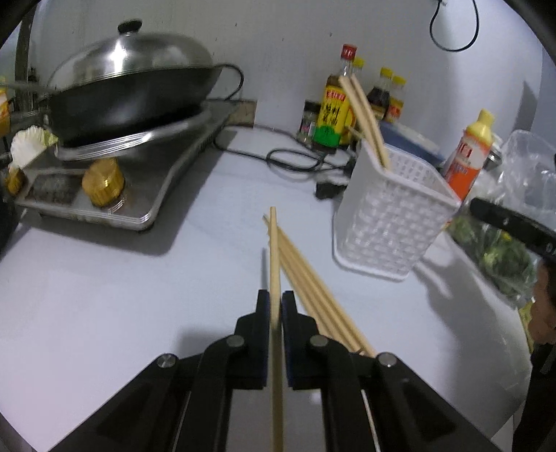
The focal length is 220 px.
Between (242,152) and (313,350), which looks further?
(242,152)

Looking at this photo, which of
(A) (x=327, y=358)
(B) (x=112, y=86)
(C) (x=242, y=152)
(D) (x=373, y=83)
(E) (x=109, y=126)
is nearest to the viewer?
(A) (x=327, y=358)

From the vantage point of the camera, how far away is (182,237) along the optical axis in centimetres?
22.6

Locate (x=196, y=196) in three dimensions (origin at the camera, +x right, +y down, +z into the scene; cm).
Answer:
(-10.9, -4.0, 28.5)

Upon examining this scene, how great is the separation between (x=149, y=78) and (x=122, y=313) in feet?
0.763

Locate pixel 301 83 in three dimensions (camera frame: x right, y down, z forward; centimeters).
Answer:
(6.2, -36.3, 47.9)

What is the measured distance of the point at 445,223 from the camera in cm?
16.9

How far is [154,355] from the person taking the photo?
13.0 cm

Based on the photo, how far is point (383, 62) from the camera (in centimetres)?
41.8

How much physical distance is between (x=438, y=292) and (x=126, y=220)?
0.349 metres

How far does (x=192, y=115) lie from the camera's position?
0.279 metres

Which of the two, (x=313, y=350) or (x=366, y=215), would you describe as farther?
(x=366, y=215)

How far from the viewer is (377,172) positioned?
16.2 cm

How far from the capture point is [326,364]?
0.066 metres

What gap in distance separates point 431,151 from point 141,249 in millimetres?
479

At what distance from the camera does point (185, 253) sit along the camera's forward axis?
0.694 feet

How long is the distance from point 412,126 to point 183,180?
625 millimetres

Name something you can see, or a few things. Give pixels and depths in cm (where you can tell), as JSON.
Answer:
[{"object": "single wooden chopstick", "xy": [273, 253]}, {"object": "lidded wok", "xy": [129, 78], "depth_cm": 15.0}, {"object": "white perforated utensil basket", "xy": [392, 217], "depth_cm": 18.0}]
